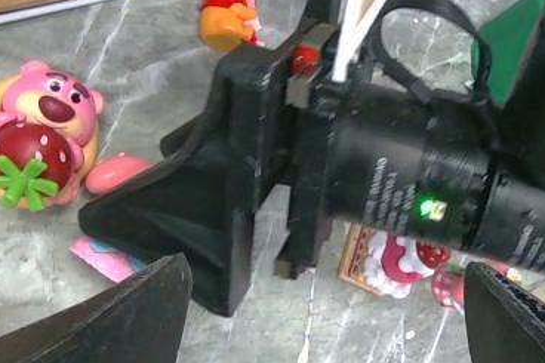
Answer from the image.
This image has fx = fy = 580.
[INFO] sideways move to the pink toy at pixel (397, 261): 1.3 inches to the right.
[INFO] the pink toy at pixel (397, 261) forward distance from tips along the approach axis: 4.2 inches.
